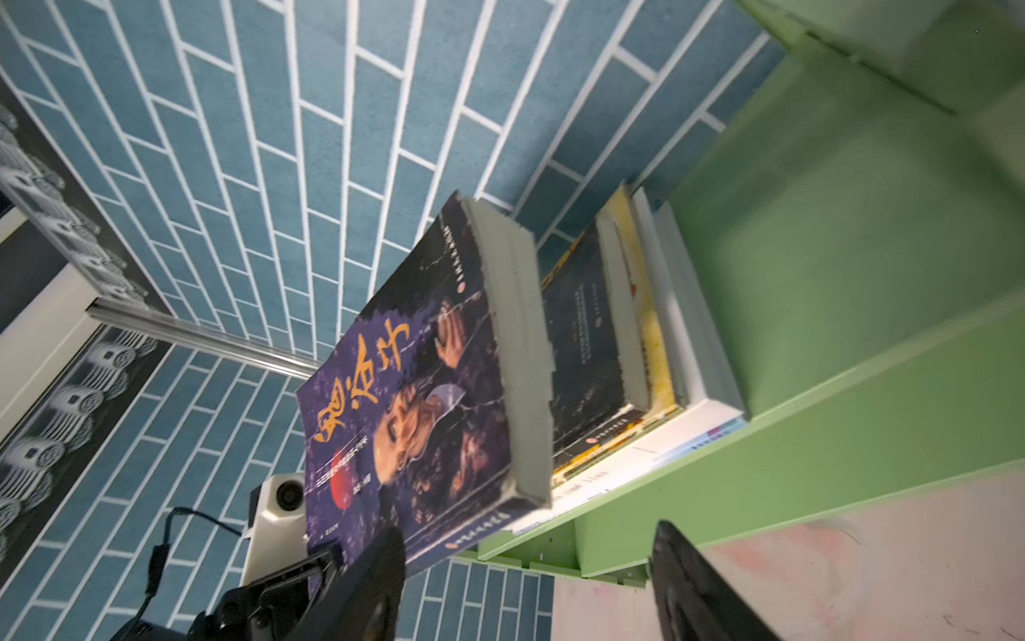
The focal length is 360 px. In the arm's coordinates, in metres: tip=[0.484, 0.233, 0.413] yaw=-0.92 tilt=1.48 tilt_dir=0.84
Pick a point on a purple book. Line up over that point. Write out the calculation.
Purple book: pixel (425, 406)
Spot straight below the gripper: (824, 617)
Error right in the image: about -0.056 m
Error up in the image: about 0.075 m
Image right, in the arm's axes = (cos(yaw), sin(yaw)) = (cos(-0.92), sin(-0.92)) = (0.606, -0.796)
Image up, in the arm's axes = (-sin(yaw), cos(yaw)) = (0.796, 0.606)
Move = error right * image right + error up * image up = -0.056 * (0.606, -0.796) + 0.075 * (0.796, 0.606) = (0.026, 0.090) m
New position = tip + move = (0.484, 0.233) + (0.026, 0.090) = (0.510, 0.323) m
Length of the move = sqrt(0.026^2 + 0.090^2) = 0.094 m
Lined up to begin with (within 0.02 m)? 0.094 >= 0.02, so no
